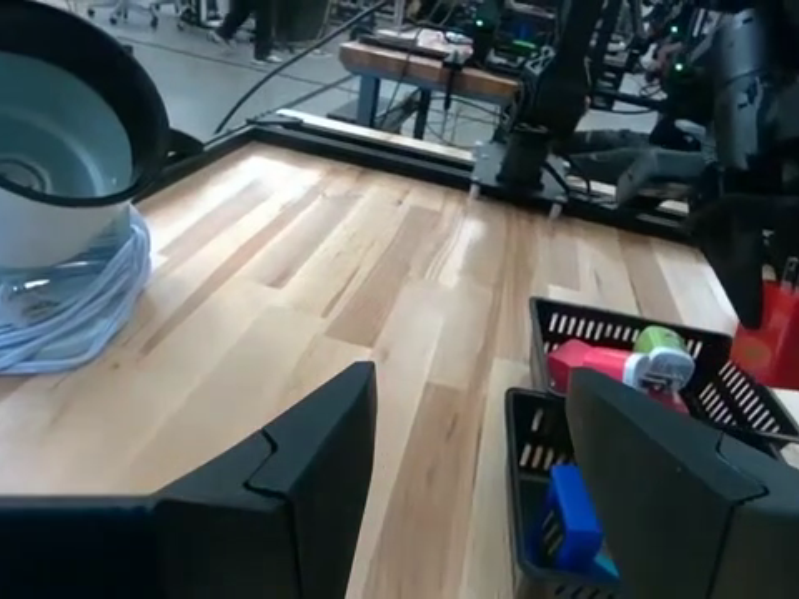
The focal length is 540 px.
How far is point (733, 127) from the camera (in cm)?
32.4
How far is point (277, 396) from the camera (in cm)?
35.2
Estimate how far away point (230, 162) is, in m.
0.679
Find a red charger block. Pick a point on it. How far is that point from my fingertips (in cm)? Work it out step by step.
Where the fingertips would meet: pixel (476, 398), depth: about 11.0 cm
Red charger block: pixel (776, 351), depth: about 30.8 cm
Forward = object depth - fingertip depth = 30.8 - 11.0 = 19.8 cm
Right of the fingertips: about 19.2 cm
Down from the fingertips: about 0.9 cm
Total distance = sqrt(forward^2 + right^2 + down^2) = sqrt(19.8^2 + 19.2^2 + 0.9^2) = 27.6 cm
